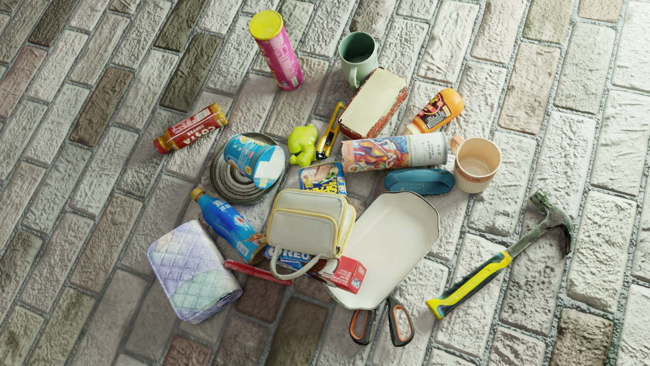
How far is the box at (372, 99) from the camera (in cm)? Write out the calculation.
Opposite edges: (395, 74), (349, 137)
Actual size across the view ~ 17.4 cm
Size in pixels = sqrt((395 - 349)**2 + (137 - 74)**2) = 78 px
Focal length ~ 470 px
Depth = focal length * actual size / size in pixels = 470 * 17.4 / 78 = 104.8 cm
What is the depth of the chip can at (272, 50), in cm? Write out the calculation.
Opposite edges: (261, 11), (290, 91)
Actual size across the view ~ 19.0 cm
Size in pixels = sqrt((290 - 261)**2 + (91 - 11)**2) = 85 px
Depth = focal length * actual size / size in pixels = 470 * 19.0 / 85 = 105.1 cm
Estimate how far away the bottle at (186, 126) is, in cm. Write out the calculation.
Opposite edges: (156, 148), (222, 112)
Actual size across the view ~ 18.0 cm
Size in pixels = sqrt((222 - 156)**2 + (148 - 112)**2) = 75 px
Depth = focal length * actual size / size in pixels = 470 * 18.0 / 75 = 112.8 cm
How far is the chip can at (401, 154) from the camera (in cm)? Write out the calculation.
Opposite edges: (341, 157), (448, 147)
Actual size across the view ~ 22.5 cm
Size in pixels = sqrt((448 - 341)**2 + (157 - 147)**2) = 107 px
Depth = focal length * actual size / size in pixels = 470 * 22.5 / 107 = 98.8 cm
